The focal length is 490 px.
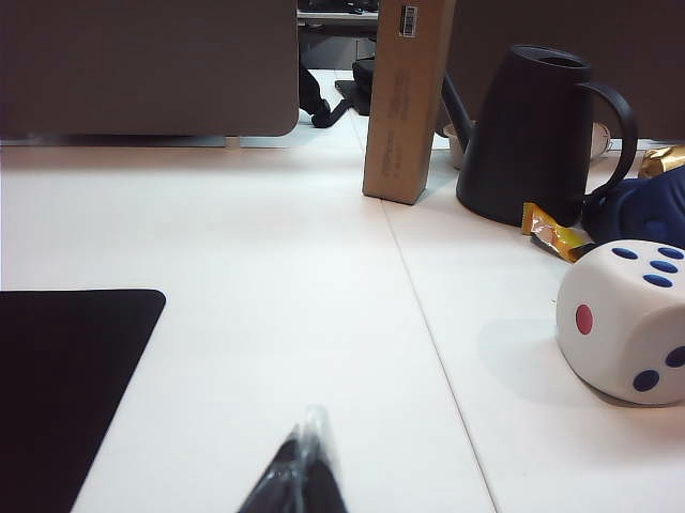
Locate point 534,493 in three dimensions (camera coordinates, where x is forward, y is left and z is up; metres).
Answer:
(0.255, -0.097, -0.124)

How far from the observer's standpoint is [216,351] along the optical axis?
342 mm

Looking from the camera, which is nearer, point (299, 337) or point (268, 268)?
point (299, 337)

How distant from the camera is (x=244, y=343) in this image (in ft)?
1.150

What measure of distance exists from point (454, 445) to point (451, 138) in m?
0.510

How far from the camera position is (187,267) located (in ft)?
1.442

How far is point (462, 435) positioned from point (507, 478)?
3.3 cm

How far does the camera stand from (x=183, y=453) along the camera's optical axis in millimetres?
267

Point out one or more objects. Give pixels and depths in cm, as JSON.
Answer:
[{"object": "large white die", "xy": [626, 322], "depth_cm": 28.8}, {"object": "black jug", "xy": [530, 133], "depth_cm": 51.2}, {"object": "cardboard box", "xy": [406, 96], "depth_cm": 53.3}]

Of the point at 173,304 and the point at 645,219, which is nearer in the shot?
the point at 173,304

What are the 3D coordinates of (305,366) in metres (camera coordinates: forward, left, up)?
(0.333, 0.029, -0.076)

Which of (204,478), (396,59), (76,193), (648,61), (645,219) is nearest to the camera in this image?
(204,478)

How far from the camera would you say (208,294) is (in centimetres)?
40.4

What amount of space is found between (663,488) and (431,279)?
0.228m

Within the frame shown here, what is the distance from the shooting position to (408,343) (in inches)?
14.11

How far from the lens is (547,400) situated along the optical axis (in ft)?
1.032

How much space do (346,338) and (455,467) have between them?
0.124m

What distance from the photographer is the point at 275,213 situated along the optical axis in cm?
55.1
